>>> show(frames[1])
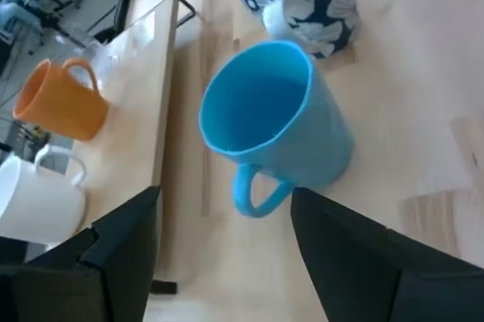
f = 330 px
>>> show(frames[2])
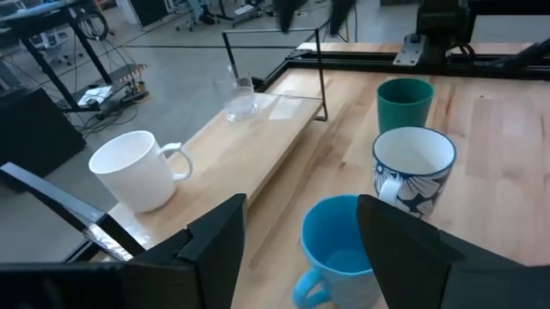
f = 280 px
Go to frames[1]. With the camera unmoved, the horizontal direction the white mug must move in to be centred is right.
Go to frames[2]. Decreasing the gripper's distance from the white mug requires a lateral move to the left.
